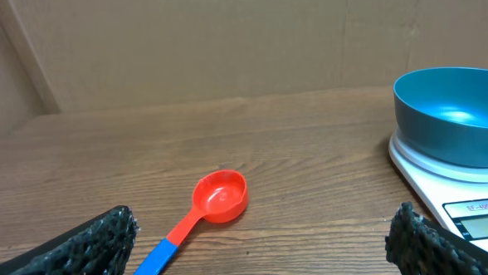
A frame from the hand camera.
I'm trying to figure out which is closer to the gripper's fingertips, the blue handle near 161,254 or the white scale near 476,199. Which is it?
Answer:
the blue handle
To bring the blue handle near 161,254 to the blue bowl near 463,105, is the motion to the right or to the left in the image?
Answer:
right
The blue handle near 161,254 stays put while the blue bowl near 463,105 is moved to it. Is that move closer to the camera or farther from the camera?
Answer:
closer
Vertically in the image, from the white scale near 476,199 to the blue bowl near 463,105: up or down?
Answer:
up
